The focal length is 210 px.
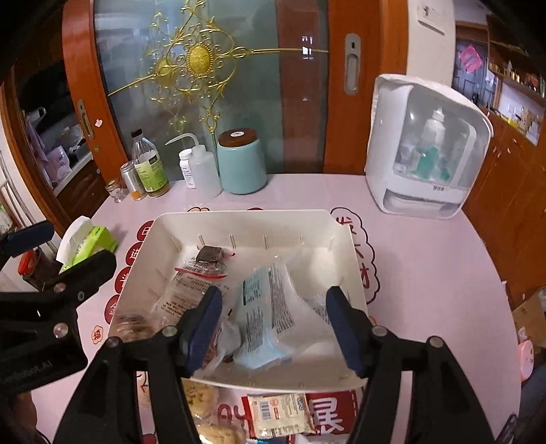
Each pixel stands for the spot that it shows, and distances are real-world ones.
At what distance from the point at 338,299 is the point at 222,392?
0.778ft

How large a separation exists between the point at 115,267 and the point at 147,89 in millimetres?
552

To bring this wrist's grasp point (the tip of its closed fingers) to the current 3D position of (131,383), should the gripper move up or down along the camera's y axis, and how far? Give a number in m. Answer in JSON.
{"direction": "down", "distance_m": 0.022}

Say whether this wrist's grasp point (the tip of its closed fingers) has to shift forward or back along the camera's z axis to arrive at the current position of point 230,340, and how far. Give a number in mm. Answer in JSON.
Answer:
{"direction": "forward", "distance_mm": 82}

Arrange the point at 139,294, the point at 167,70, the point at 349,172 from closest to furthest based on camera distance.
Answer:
the point at 139,294
the point at 167,70
the point at 349,172

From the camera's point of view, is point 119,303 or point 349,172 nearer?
point 119,303

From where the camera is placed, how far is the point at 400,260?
0.34 m

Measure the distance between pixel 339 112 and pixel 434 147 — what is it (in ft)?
0.80

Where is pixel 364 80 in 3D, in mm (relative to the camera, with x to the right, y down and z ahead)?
(213, -363, 354)

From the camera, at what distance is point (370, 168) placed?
442 mm

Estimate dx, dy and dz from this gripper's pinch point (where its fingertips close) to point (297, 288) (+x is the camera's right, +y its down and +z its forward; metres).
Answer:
(0.036, 0.047, 0.193)

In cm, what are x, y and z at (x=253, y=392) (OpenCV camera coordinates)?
(-2.6, 20.6, 21.7)

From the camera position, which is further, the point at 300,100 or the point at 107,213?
the point at 107,213

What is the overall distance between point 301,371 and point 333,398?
0.06 metres

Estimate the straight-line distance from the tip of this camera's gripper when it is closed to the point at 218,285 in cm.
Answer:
16.5

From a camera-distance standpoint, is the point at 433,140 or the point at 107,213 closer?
the point at 433,140

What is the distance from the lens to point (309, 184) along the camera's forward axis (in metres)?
0.51

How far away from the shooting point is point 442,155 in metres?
0.30

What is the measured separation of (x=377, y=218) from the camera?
0.42 m

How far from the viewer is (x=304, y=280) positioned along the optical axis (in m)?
0.33

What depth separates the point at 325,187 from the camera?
0.50 meters

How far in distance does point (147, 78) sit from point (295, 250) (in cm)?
57.3

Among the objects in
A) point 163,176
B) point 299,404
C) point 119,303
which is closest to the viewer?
point 299,404

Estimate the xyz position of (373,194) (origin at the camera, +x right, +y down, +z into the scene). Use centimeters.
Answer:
(22.9, -9.4, 43.3)

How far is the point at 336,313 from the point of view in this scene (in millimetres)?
97

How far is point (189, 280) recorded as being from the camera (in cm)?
27.5

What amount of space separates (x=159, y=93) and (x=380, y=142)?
21.84 inches
